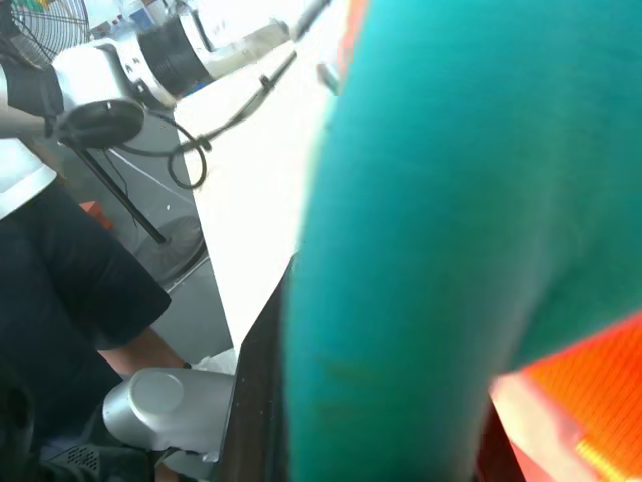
what is distance of the spot at pixel <545, 172> to the camera
Use centimetres.
7.7
Which lies at a shorter distance from the camera: the spot at pixel <173, 447> or the spot at pixel <540, 168>?
spot at pixel <540, 168>
camera to the spot at pixel <164, 425> distance pls
Use centimetres.
39.5
What depth does the camera see the spot at pixel <486, 199> at in centimetres?
7.3
